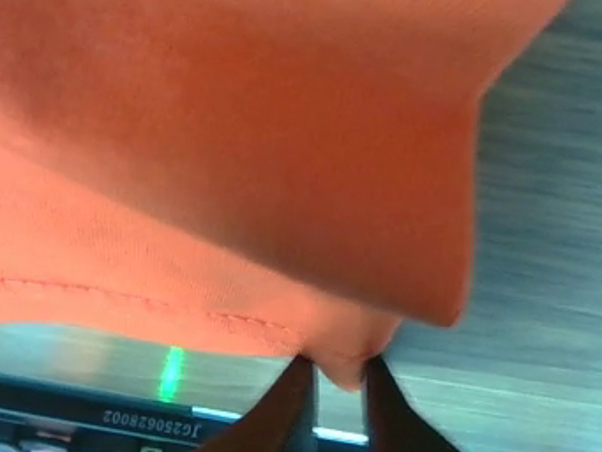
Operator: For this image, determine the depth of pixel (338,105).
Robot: 2.5in
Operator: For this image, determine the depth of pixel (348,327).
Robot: 4.8in
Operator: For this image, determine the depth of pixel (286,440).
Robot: 3.9in
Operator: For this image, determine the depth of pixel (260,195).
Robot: 2.7in
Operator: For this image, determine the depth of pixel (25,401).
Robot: 9.8in
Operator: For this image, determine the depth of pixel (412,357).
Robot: 5.6in
